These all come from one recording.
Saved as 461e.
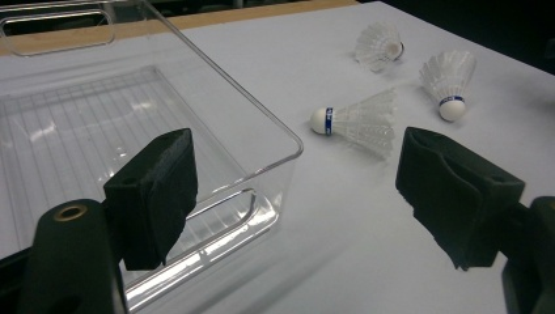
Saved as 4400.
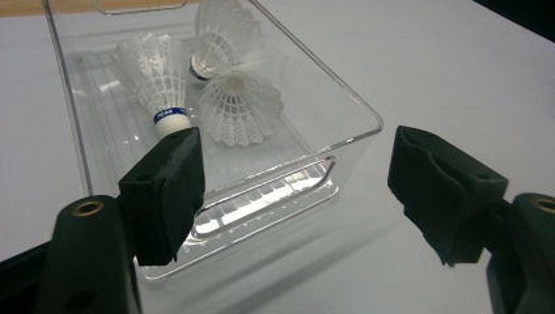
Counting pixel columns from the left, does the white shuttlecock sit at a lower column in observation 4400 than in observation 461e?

yes

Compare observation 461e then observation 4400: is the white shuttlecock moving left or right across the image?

left

